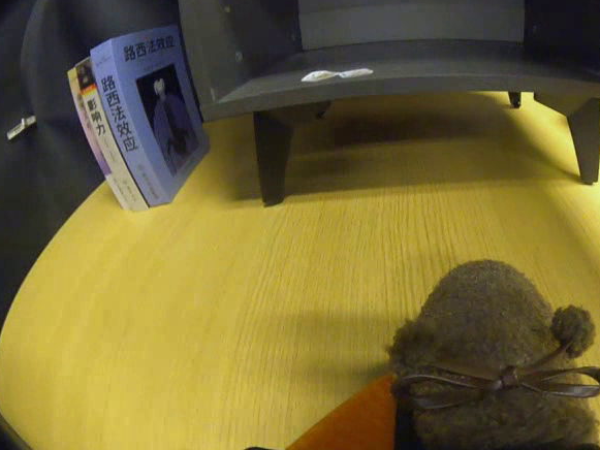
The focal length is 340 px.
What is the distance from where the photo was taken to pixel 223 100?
10.77 inches

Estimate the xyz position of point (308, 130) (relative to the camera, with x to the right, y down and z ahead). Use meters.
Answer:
(0.005, -0.160, 0.494)

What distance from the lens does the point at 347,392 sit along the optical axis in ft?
0.58

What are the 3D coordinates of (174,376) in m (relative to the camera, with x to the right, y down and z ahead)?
(-0.108, 0.124, 0.223)

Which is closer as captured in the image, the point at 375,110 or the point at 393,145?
the point at 393,145

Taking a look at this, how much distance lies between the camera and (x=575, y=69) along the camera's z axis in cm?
19.9

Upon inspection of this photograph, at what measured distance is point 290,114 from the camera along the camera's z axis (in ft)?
1.02

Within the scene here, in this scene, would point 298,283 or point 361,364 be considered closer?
point 361,364

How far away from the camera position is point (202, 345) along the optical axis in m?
0.24

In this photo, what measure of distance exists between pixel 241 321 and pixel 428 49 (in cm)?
37.7

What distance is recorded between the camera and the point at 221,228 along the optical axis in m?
0.35

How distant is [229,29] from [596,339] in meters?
0.41

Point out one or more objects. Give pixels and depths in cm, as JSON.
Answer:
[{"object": "small grey shoe cabinet", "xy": [402, 12], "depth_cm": 40.7}, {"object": "pale wood-grain tabletop", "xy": [190, 300], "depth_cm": 28.0}]

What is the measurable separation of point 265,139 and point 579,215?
0.30 metres

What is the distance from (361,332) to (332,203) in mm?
158

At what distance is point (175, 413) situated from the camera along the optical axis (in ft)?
0.65

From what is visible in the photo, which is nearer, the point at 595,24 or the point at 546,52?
the point at 595,24

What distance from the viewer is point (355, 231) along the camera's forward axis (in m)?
0.28
